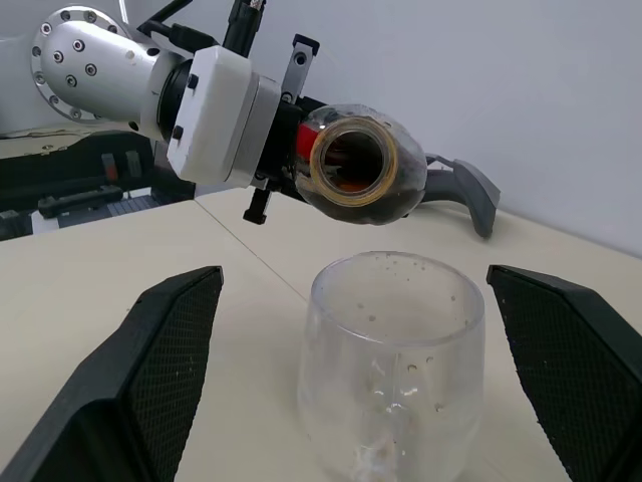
Let me know whether point (x=230, y=231) is farther from the camera than 90 centimeters. -> No.
Let me know the depth of point (x=161, y=311). Roughly is fine. -> 7 centimeters.
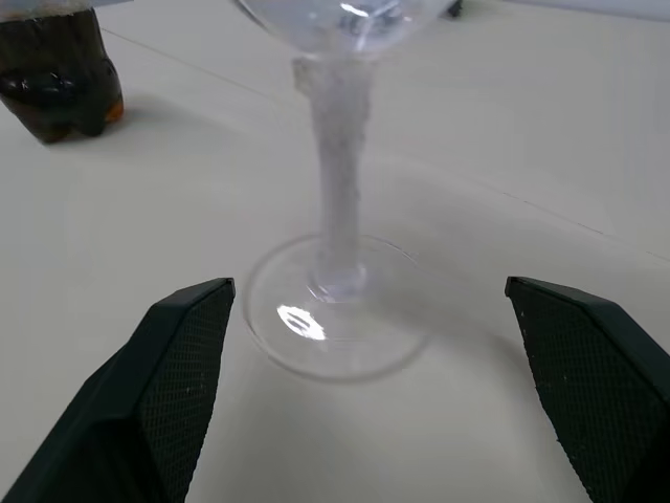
Let me know whether point (x=106, y=368) is farther from the camera than 3 centimeters. -> Yes.
Let me know the depth of point (x=101, y=67). Roughly is fine. -> 25 centimeters.
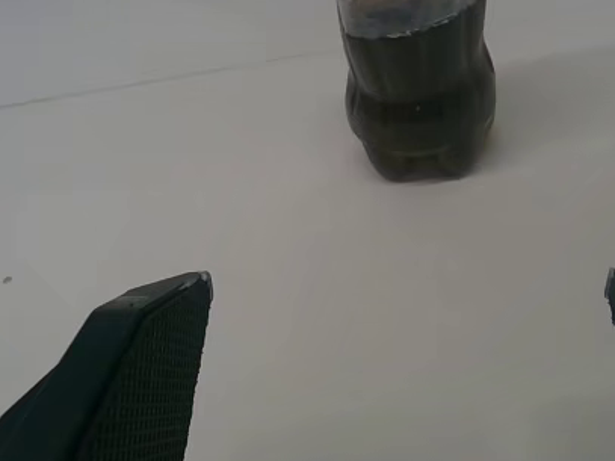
Let me know whether point (x=151, y=354) is farther from the camera than 3.9 centimeters. -> Yes.
Let me know the depth of point (x=449, y=106). Roughly is fine. -> 21 centimeters.
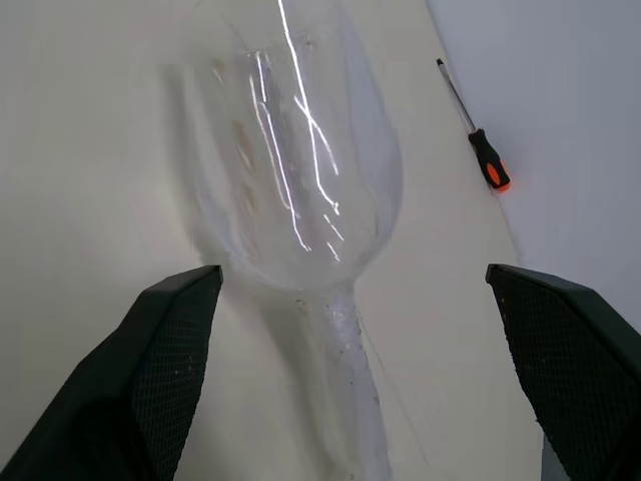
Let me know whether point (x=615, y=352) is farther from the camera than 20 centimeters. -> No.
Let me know the depth of point (x=168, y=167). Roughly is fine. -> 14 centimeters.
